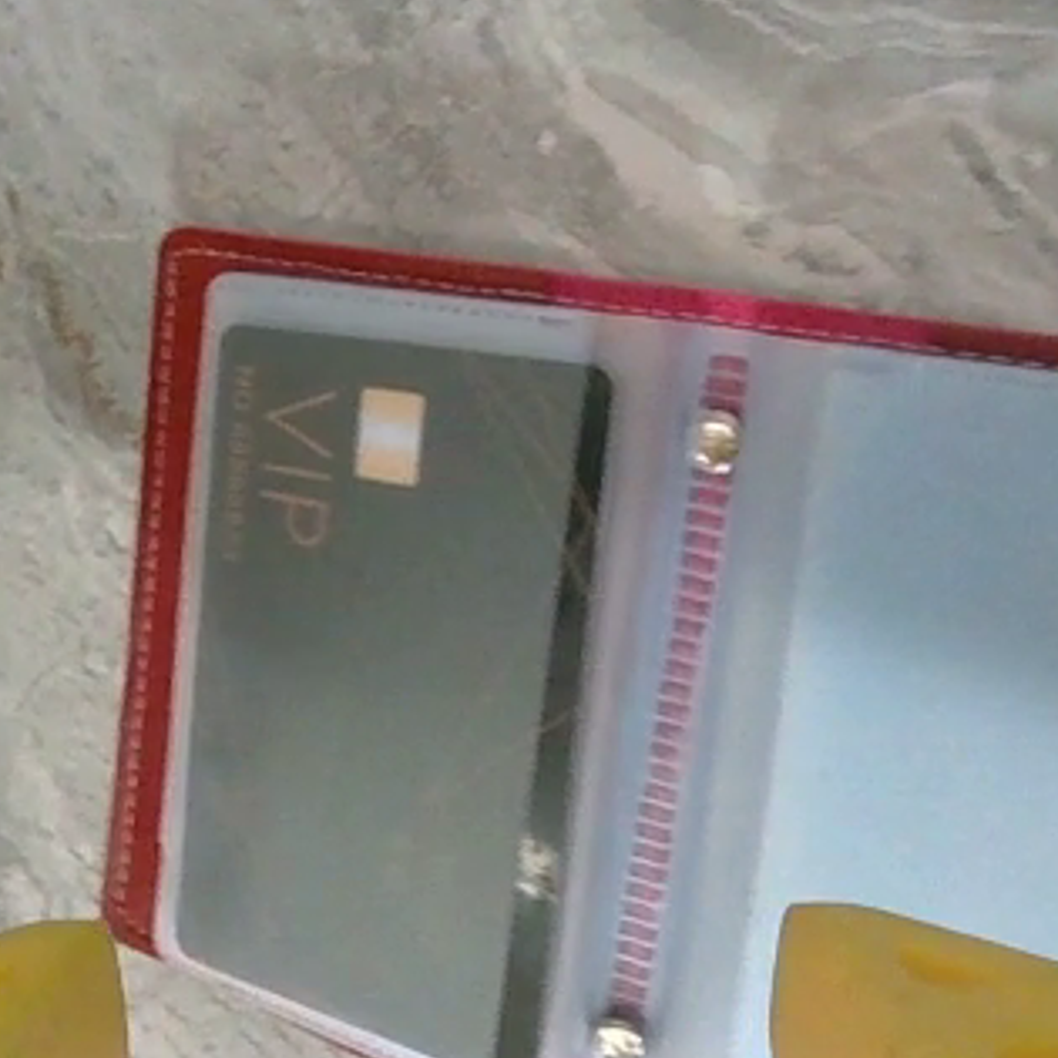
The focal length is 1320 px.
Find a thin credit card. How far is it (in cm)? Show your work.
Pixel: (404, 492)
Edge pixels: (350, 1023), (416, 348)
Span in pixels = sqrt((416 - 350)^2 + (1023 - 348)^2) = 678 px
Real span ≈ 8.6 cm
Depth = focal length * real span / span in pixels = 1320 * 8.6 / 678 = 16.7 cm
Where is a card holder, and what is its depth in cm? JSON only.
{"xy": [589, 626], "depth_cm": 14.8}
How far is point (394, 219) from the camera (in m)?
0.17
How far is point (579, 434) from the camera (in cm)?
14.5
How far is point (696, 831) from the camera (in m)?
0.15
